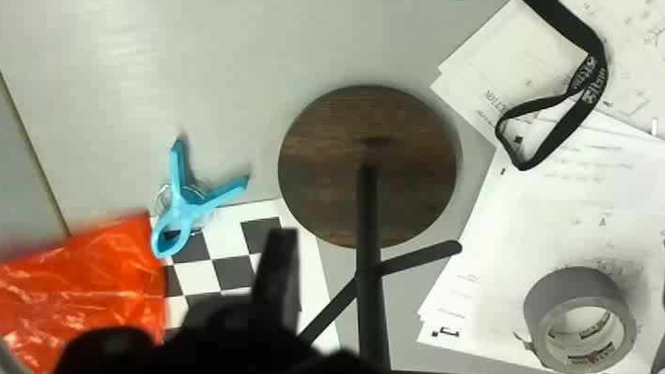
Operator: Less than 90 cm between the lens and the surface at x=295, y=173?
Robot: yes
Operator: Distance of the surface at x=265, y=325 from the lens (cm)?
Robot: That's 11.6 cm.
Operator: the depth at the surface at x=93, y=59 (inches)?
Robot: Somewhere near 24.0 in.
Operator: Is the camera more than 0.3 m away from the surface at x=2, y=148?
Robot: yes
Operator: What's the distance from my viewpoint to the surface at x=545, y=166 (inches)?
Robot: About 25.5 in from the camera.
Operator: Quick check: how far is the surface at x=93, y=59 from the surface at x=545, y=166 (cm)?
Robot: It's about 42.7 cm.
